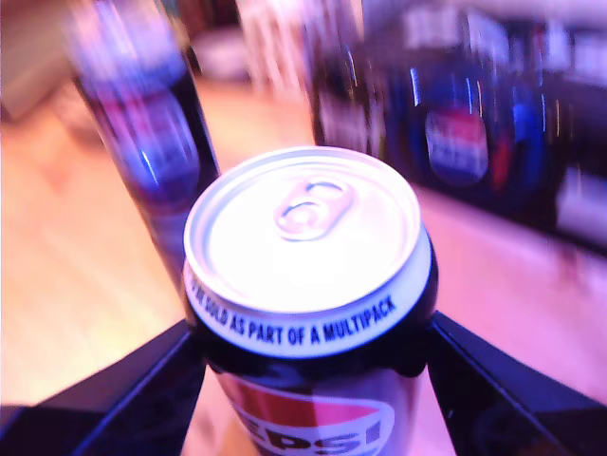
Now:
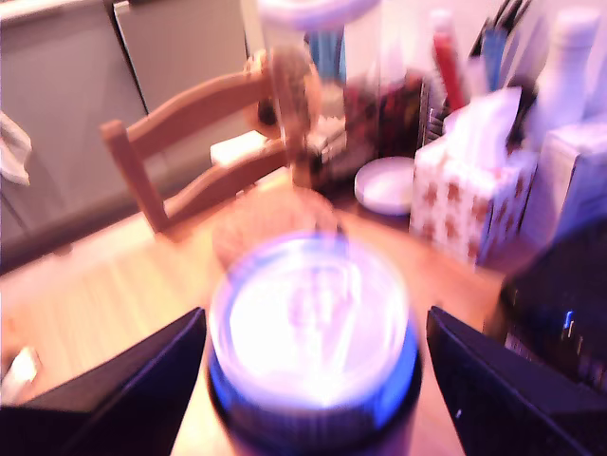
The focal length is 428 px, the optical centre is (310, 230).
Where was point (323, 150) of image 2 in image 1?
hidden
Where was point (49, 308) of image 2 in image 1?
out of view
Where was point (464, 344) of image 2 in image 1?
on the gripper
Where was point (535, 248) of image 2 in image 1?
hidden
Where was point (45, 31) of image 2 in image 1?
out of view
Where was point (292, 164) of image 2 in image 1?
hidden
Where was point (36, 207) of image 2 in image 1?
out of view
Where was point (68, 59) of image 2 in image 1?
out of view
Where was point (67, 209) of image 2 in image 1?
out of view
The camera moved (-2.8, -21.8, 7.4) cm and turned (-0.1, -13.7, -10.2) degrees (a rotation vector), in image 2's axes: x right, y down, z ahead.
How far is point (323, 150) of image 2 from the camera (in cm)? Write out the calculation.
Match in image 1: hidden, so can't triangulate
Depth by eye ≈ 70.1 cm
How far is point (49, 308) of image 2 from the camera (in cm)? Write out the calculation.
Match in image 1: out of view, so can't triangulate
Depth by eye ≈ 59.8 cm
